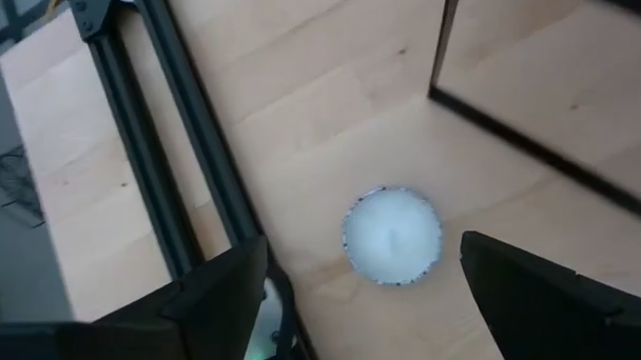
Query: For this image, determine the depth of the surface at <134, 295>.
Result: approx. 270 millimeters
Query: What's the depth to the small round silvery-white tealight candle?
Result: approx. 201 millimeters
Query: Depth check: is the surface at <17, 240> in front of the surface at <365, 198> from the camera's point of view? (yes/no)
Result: no
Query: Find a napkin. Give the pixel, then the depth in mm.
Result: I don't see the napkin anywhere in the frame.
